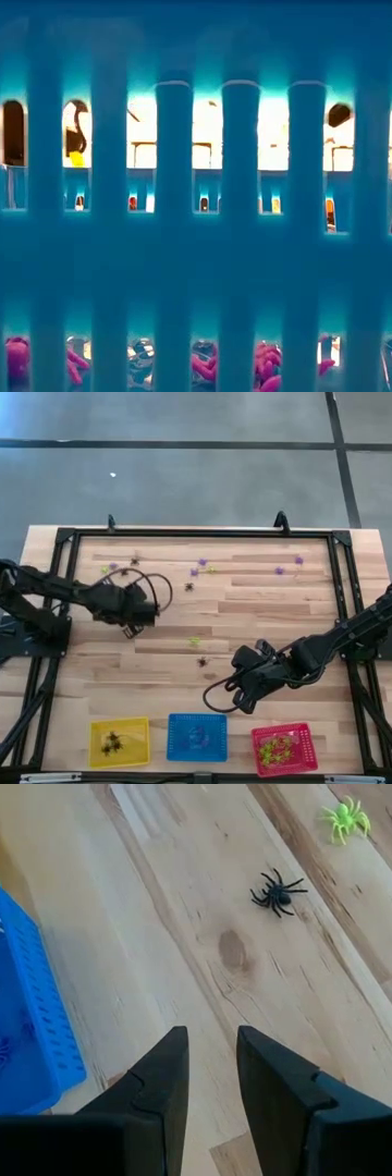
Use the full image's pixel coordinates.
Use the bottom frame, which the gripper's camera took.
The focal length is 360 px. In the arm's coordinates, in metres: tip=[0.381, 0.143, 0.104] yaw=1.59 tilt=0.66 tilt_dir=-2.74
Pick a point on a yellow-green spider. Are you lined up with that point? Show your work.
Yellow-green spider: pixel (345, 818)
Going straight down, the gripper lands at: (252, 1054)
Gap right in the image ≈ 0.066 m
Gap up in the image ≈ 0.150 m
Image right, in the arm's axes = (cos(yaw), sin(yaw)) = (cos(1.59), sin(1.59)) = (-0.019, 1.000)
Image up, in the arm's axes = (-sin(yaw), cos(yaw)) = (-1.000, -0.019)
Move = gap right × image right + gap up × image up = 0.066 × (-0.019, 1.000) + 0.150 × (-1.000, -0.019) = (-0.151, 0.063) m
New position = tip + move = (0.381, 0.143) + (-0.151, 0.063) = (0.230, 0.206) m
Length of the move = √((-0.151)² + 0.063²) = 0.164 m
Lined up (within 0.02 m)? 0.164 ≥ 0.02, so no
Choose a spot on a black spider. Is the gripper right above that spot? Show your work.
Black spider: pixel (277, 892)
Going straight down, the gripper lands at: (252, 1054)
Gap right in the image ≈ 0.020 m
Gap up in the image ≈ 0.103 m
Image right, in the arm's axes = (cos(yaw), sin(yaw)) = (cos(1.59), sin(1.59)) = (-0.019, 1.000)
Image up, in the arm's axes = (-sin(yaw), cos(yaw)) = (-1.000, -0.019)
Move = gap right × image right + gap up × image up = 0.020 × (-0.019, 1.000) + 0.103 × (-1.000, -0.019) = (-0.103, 0.018) m
New position = tip + move = (0.381, 0.143) + (-0.103, 0.018) = (0.278, 0.161) m
Length of the move = √((-0.103)² + 0.018²) = 0.105 m
Lined up (within 0.02 m)? 0.105 ≥ 0.02, so no
